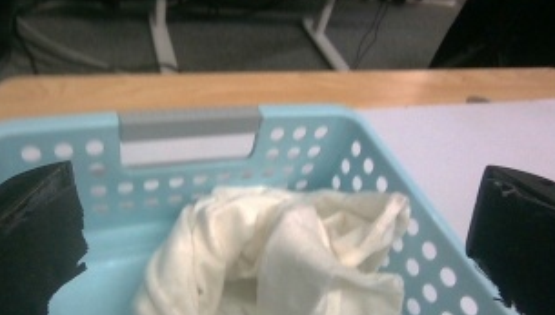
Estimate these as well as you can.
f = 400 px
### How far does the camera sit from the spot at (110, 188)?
approx. 22.0 centimetres

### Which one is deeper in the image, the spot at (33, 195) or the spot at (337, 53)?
the spot at (337, 53)

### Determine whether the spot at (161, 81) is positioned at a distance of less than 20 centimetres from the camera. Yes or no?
no

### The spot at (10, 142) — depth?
approx. 17.6 centimetres

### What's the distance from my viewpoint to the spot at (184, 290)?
approx. 18.9 centimetres

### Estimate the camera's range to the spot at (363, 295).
approx. 22.3 centimetres

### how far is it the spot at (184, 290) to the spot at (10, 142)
approx. 11.0 centimetres

